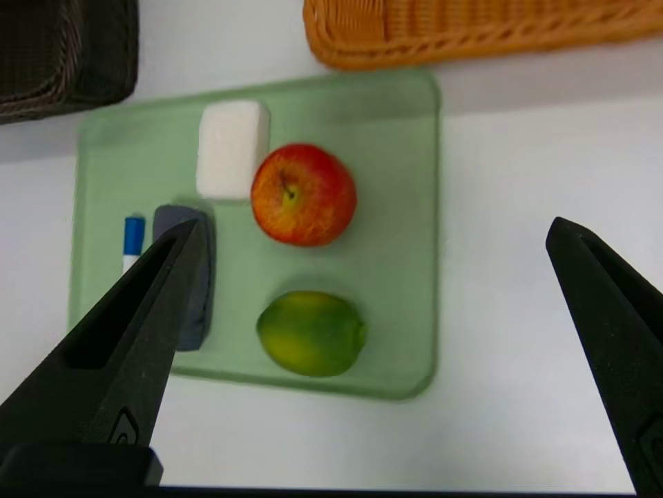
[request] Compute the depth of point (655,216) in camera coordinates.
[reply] 29.8 cm
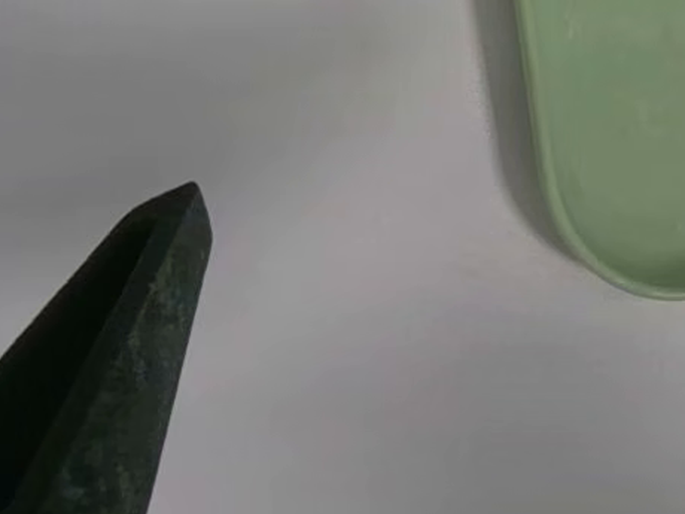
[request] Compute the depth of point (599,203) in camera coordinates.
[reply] 22.1 cm
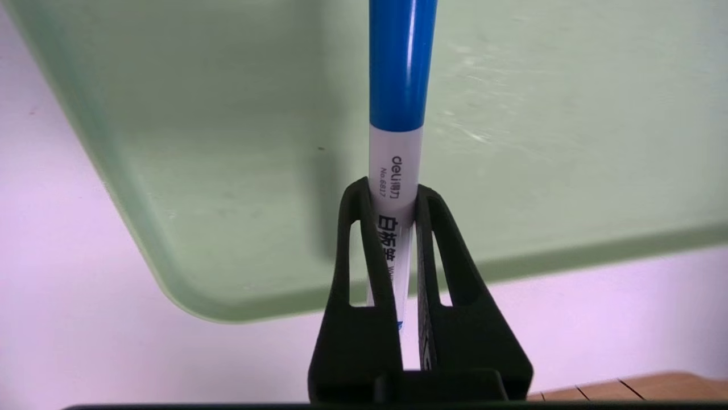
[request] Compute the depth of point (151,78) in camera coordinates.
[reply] 14.2 cm
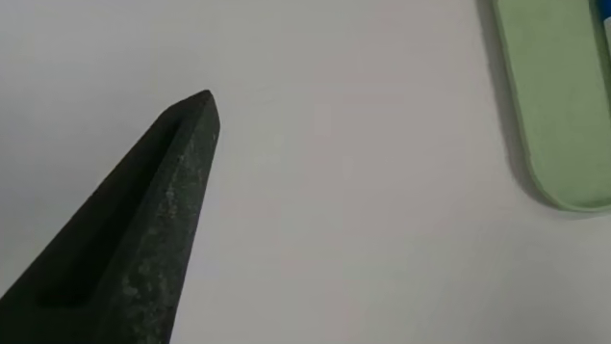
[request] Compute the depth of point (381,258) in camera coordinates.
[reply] 33.5 cm
